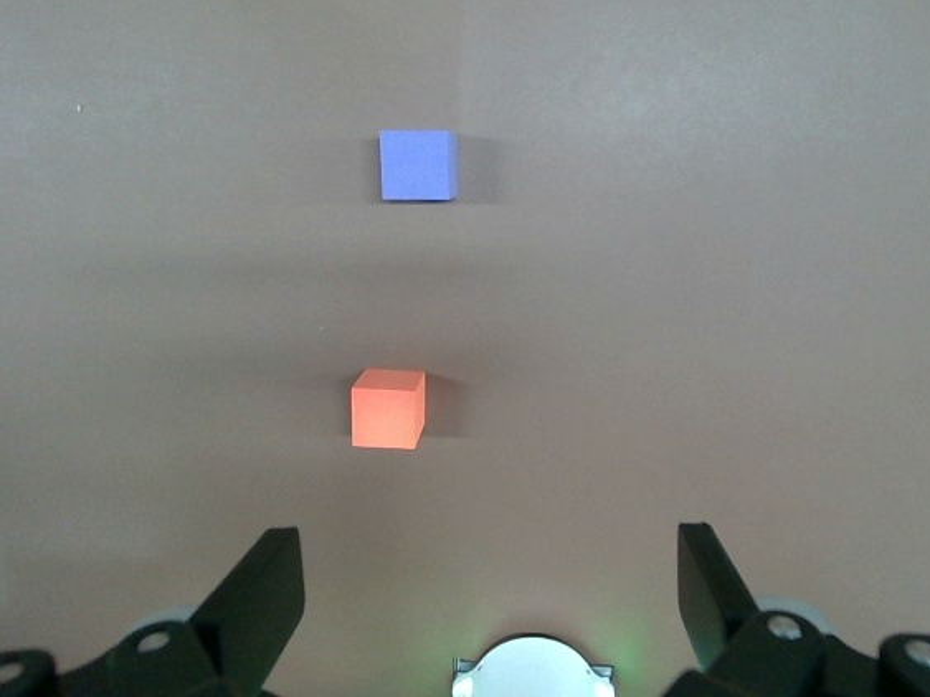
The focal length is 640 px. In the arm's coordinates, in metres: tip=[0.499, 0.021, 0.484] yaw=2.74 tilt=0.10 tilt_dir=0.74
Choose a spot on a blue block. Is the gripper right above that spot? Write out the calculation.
Blue block: at (420, 159)
Where the gripper would land: (536, 264)
Error right in the image: about -0.099 m
Error up in the image: about 0.103 m
Image right, in the arm's axes = (cos(yaw), sin(yaw)) = (cos(2.74), sin(2.74)) = (-0.920, 0.391)
Image up, in the arm's axes = (-sin(yaw), cos(yaw)) = (-0.391, -0.920)
Move = error right * image right + error up * image up = -0.099 * (-0.920, 0.391) + 0.103 * (-0.391, -0.920) = (0.051, -0.133) m
New position = tip + move = (0.499, 0.021) + (0.051, -0.133) = (0.550, -0.112) m
Length of the move = sqrt(0.051^2 + (-0.133)^2) = 0.142 m
Lined up (within 0.02 m)? 0.142 >= 0.02, so no
